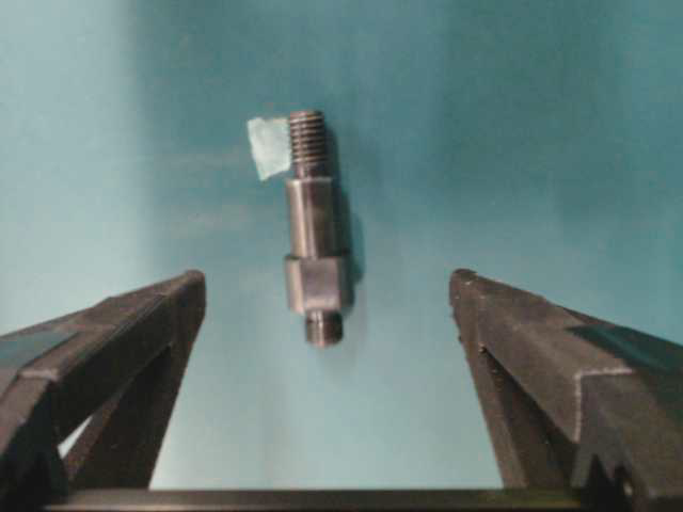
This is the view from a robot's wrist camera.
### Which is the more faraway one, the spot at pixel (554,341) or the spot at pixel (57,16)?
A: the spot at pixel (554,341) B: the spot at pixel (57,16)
B

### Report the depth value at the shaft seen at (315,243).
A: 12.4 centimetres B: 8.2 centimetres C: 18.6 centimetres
C

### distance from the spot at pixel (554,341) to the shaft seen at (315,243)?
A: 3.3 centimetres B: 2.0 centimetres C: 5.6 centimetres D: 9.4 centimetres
D

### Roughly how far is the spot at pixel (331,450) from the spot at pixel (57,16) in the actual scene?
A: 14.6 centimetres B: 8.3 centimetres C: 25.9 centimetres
A

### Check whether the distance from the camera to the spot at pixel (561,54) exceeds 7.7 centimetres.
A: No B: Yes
B

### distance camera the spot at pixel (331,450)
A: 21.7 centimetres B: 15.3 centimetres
A

